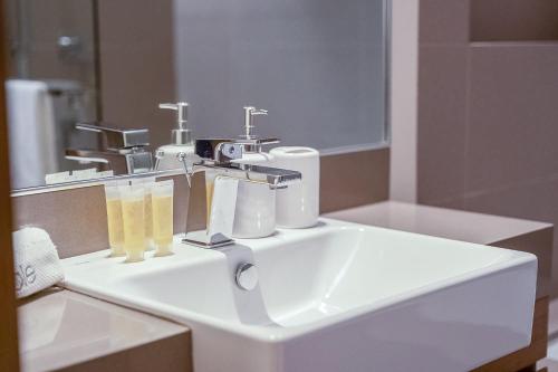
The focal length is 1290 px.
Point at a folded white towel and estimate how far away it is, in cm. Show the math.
Pixel: (35, 261)
Edge pixels: (31, 228), (37, 291)
Size in pixels = sqrt((37 - 31)^2 + (291 - 228)^2) = 63 px
True size: about 7.4 cm
Depth = focal length * true size / size in pixels = 1290 * 7.4 / 63 = 151.5 cm
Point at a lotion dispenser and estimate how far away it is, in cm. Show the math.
Pixel: (253, 193)
Edge pixels: (252, 106), (255, 237)
Size in pixels = sqrt((255 - 252)^2 + (237 - 106)^2) = 131 px
True size: about 17.7 cm
Depth = focal length * true size / size in pixels = 1290 * 17.7 / 131 = 174.3 cm
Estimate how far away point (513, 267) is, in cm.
160.1
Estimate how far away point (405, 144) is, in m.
2.127
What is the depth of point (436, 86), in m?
2.144
